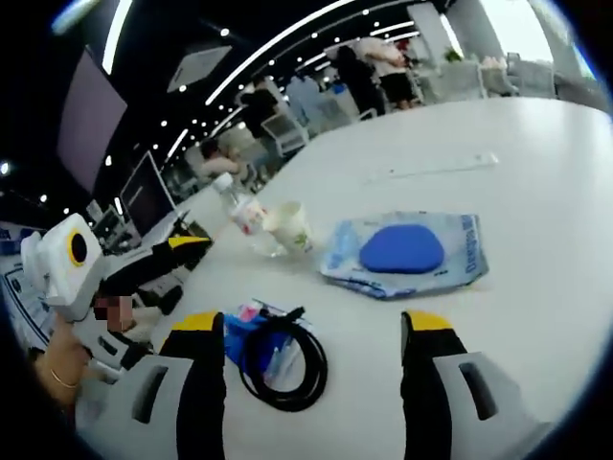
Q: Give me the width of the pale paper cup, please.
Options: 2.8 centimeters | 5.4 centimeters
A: 5.4 centimeters
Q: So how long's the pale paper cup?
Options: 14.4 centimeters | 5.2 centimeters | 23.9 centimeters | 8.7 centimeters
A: 8.7 centimeters
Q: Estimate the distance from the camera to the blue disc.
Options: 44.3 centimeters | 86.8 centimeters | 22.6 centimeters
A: 22.6 centimeters
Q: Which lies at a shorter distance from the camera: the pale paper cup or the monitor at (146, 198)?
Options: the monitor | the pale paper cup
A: the pale paper cup
